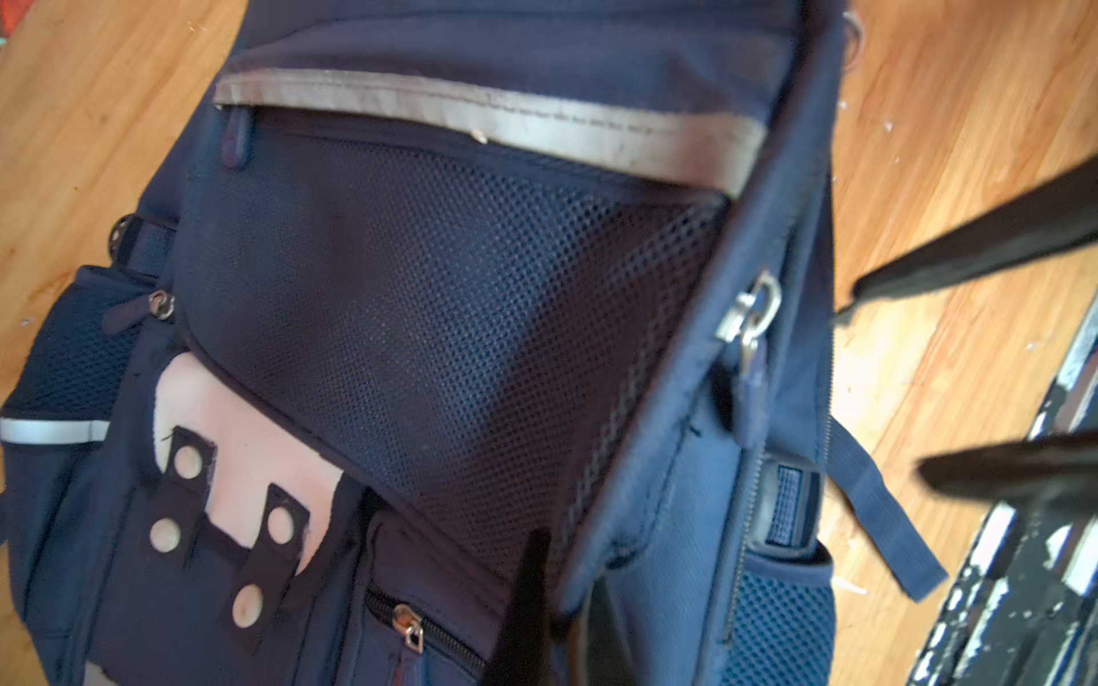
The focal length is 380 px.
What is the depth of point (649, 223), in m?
0.068
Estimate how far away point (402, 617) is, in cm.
13.9
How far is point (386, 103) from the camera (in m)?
0.092
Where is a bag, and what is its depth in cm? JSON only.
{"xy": [413, 425], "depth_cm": 11.5}
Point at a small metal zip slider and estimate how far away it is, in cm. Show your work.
Pixel: (406, 620)
Edges: (406, 604), (408, 647)
Span in the image = √((408 - 406)² + (647 - 604)²) = 43 px
Real span ≈ 1.6 cm
Distance = focal length × real span / span in the image = 380 × 1.6 / 43 = 14.1 cm
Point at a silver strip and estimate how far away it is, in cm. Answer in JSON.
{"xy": [699, 151], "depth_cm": 6.3}
